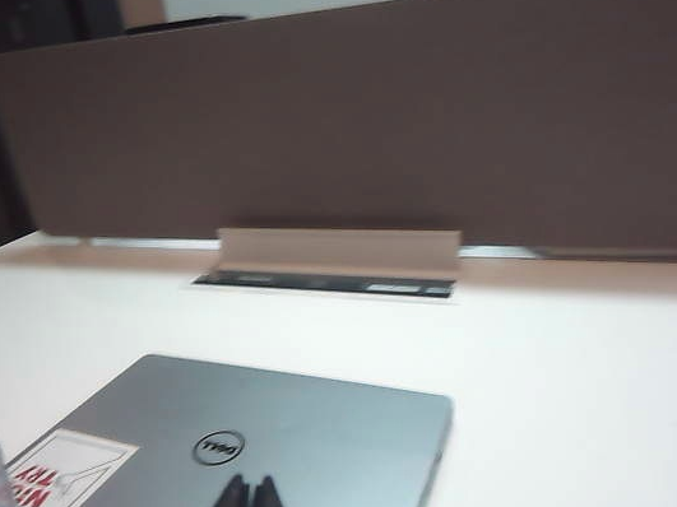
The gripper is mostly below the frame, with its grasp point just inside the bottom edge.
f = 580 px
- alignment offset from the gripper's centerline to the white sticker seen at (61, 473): left 187 mm and down 285 mm
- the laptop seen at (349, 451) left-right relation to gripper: right
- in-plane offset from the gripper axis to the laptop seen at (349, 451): right 35 mm and down 258 mm
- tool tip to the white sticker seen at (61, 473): 415 mm
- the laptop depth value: 434 mm
